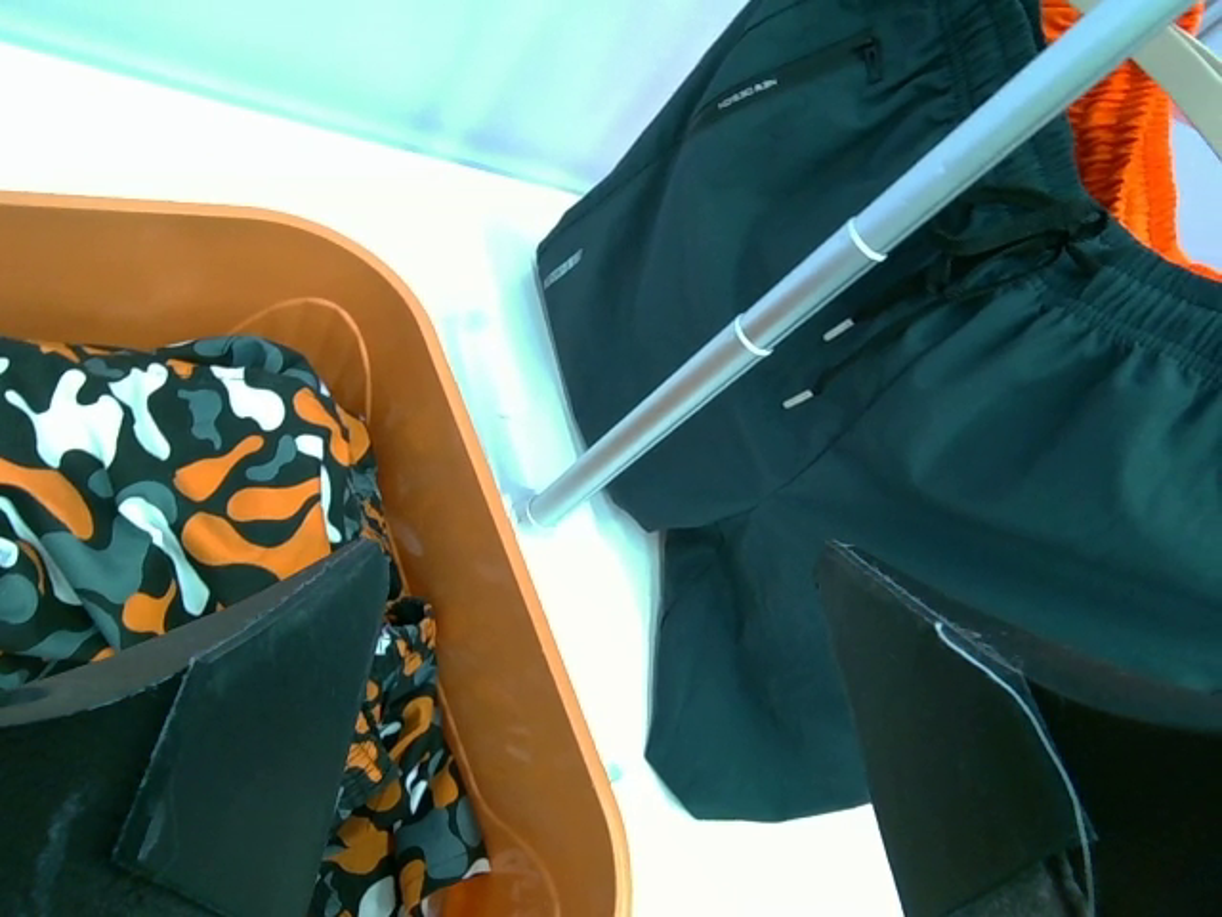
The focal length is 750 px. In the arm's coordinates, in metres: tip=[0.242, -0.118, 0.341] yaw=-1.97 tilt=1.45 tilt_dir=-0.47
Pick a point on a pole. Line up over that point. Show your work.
Pole: at (673, 396)
Where the gripper would land: (300, 791)
Gap right in the image ≈ 0.116 m
Gap up in the image ≈ 0.179 m
Image right, in the arm's axes = (cos(yaw), sin(yaw)) = (cos(-1.97), sin(-1.97)) = (-0.389, -0.921)
Image up, in the arm's axes = (-sin(yaw), cos(yaw)) = (0.921, -0.389)
Move = gap right · image right + gap up · image up = 0.116 · (-0.389, -0.921) + 0.179 · (0.921, -0.389) = (0.120, -0.176) m
Goal = tip + move = (0.242, -0.118) + (0.120, -0.176) = (0.362, -0.294) m
Distance to move = √(0.120² + (-0.176)²) = 0.213 m
Lined up before the move (within 0.02 m)? 0.213 ≥ 0.02, so no
